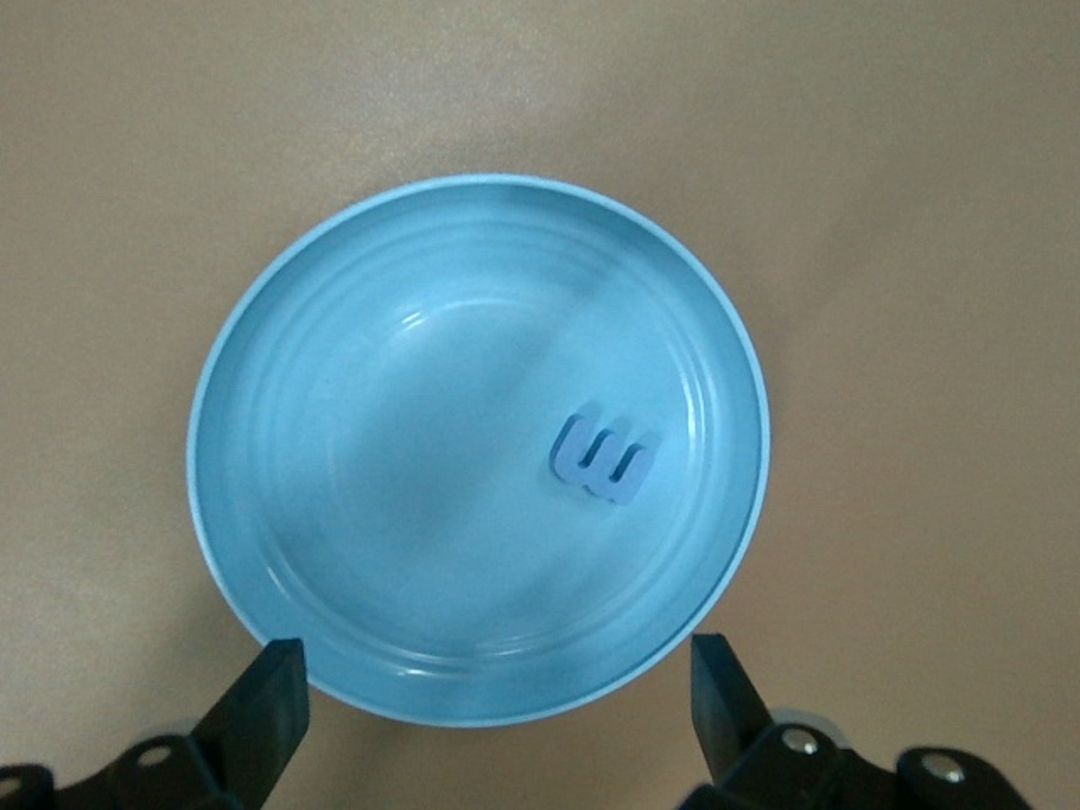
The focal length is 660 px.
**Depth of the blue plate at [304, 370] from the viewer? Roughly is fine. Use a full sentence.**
The distance between the lens and the blue plate at [304, 370] is 22 cm.

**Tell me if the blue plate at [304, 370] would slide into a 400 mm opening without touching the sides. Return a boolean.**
true

